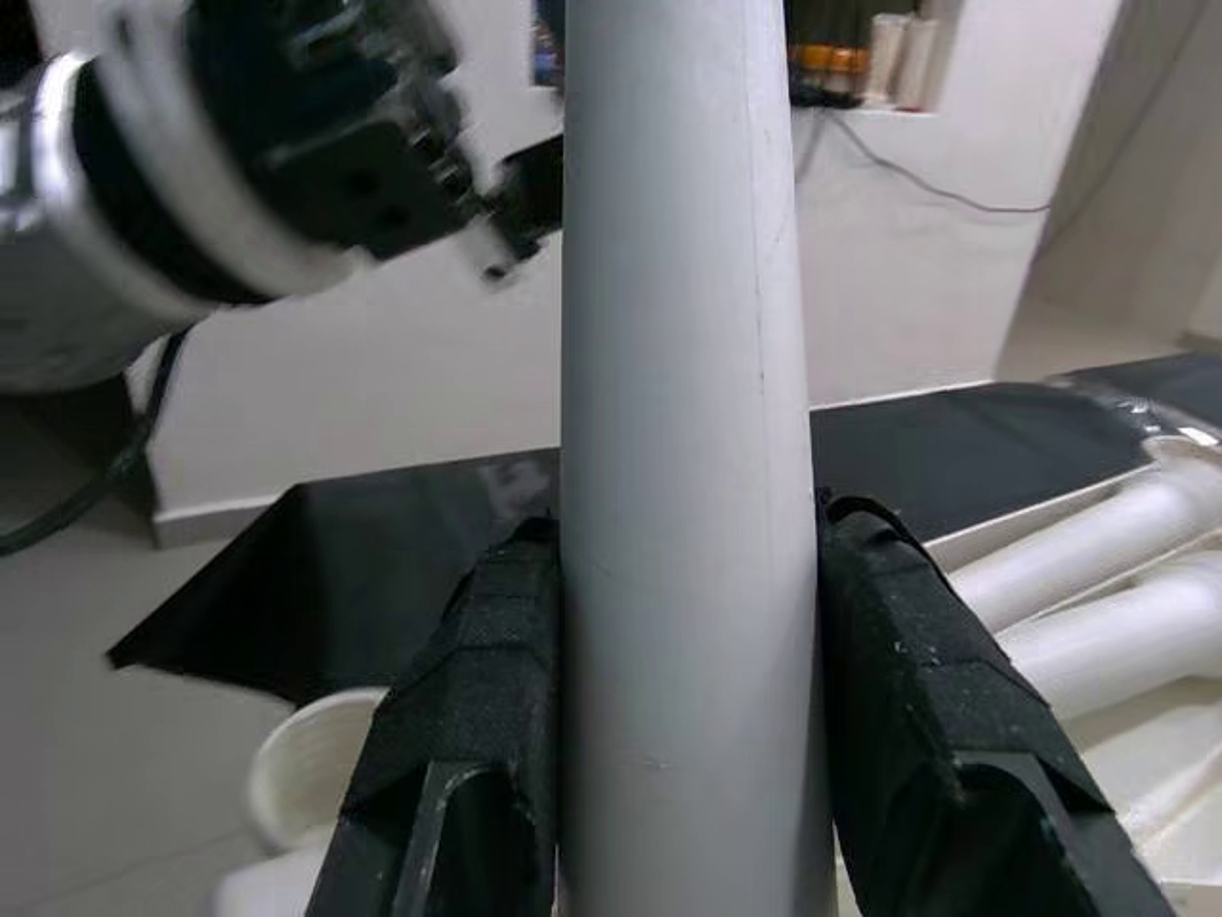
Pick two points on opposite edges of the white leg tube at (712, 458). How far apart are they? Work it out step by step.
True size ≈ 2.6 cm
Edges: (563, 466), (807, 454)
Apparent size = sqrt((807 - 563)^2 + (466 - 454)^2) = 244 px
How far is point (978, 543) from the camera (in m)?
0.37
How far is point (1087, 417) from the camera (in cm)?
58.9
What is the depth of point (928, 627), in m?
0.07
